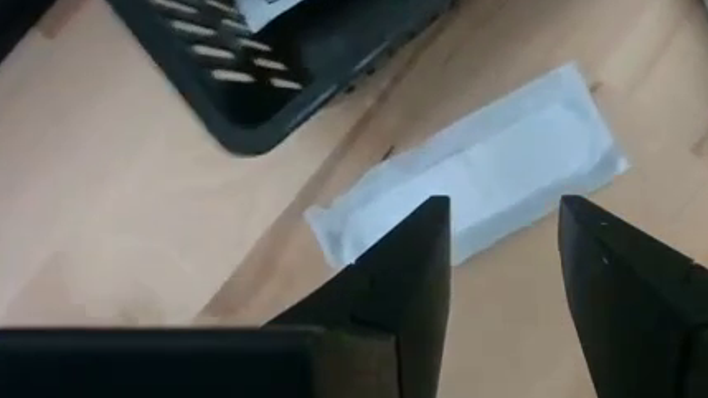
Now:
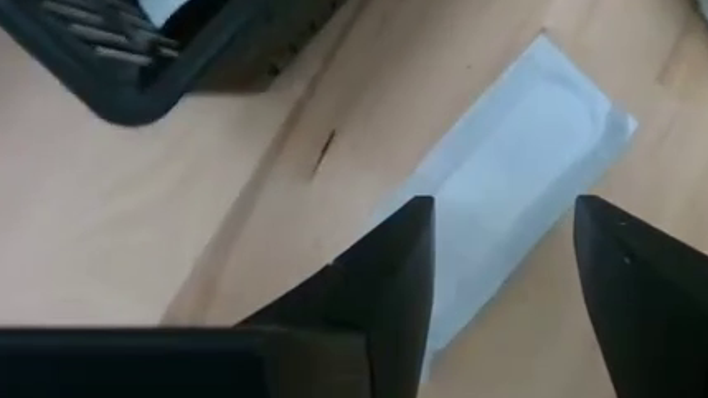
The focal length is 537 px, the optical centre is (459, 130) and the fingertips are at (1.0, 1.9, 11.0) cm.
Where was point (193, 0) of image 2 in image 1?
[288, 12]
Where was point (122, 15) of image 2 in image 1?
[226, 23]
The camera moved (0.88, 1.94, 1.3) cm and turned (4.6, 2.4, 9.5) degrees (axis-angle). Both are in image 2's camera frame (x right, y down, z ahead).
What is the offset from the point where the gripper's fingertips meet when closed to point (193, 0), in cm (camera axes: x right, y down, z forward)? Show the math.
Match in image 1: (288, 12)
Lens distortion: small
Without the rotation = (288, 12) rotated by (-4.6, -2.4, -9.5) degrees = (251, 86)
Shift in y = 86 - 0 = 86 px
Pixels from centre = 86 - 130 = -44 px
Depth = (focal length * move down - pixels from centre * move ahead) / shift = (537 * 1.94 - (-44) * 1.3) / 86 = (1041.78 - (-57.2)) / 86 = 1098.98 / 86 = 12.8 cm
Right of the camera = (x - centre x) * depth / focal length = (193 - 459) * 12.8 / 537 = -6.3 cm
Down from the camera = (y - centre y) * depth / focal length = (0 - 130) * 12.8 / 537 = -3.1 cm
Offset = (right, down, depth) - fingertips = (-6.3, -3.1, 12.8) - (1.0, 1.9, 11.0) = (-7.3, -5.0, 1.8) cm
If I closed now, would that point be between the fingertips? no
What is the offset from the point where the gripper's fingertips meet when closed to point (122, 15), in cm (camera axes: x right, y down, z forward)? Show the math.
Match in image 1: (226, 23)
Lens distortion: small
Without the rotation = (226, 23) rotated by (-4.6, -2.4, -9.5) degrees = (190, 107)
Shift in y = 107 - 15 = 92 px
Pixels from centre = 107 - 130 = -23 px
Depth = (focal length * move down - pixels from centre * move ahead) / shift = (537 * 1.94 - (-23) * 1.3) / 92 = (1041.78 - (-29.9)) / 92 = 1071.68 / 92 = 11.6 cm
Right of the camera = (x - centre x) * depth / focal length = (122 - 459) * 11.6 / 537 = -7.3 cm
Down from the camera = (y - centre y) * depth / focal length = (15 - 130) * 11.6 / 537 = -2.5 cm
Offset = (right, down, depth) - fingertips = (-7.3, -2.5, 11.6) - (1.0, 1.9, 11.0) = (-8.3, -4.4, 0.6) cm
If I closed now, would that point be between the fingertips? no
